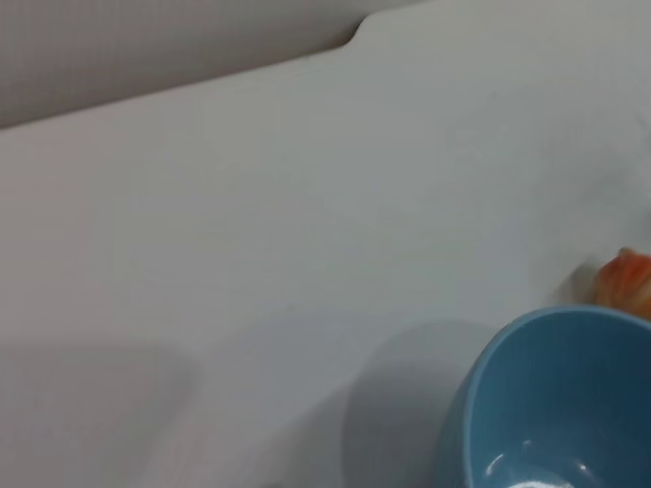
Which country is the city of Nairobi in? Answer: Kenya
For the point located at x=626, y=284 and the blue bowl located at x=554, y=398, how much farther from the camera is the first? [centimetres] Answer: 7.4 centimetres
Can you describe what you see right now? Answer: I see a mostly bare white surface with a grey area along its far edge, plus a smooth blue container and a small orange object partly in view at the right.
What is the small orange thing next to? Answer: It is next to the blue container.
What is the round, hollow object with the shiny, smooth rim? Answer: A blue cup or bowl
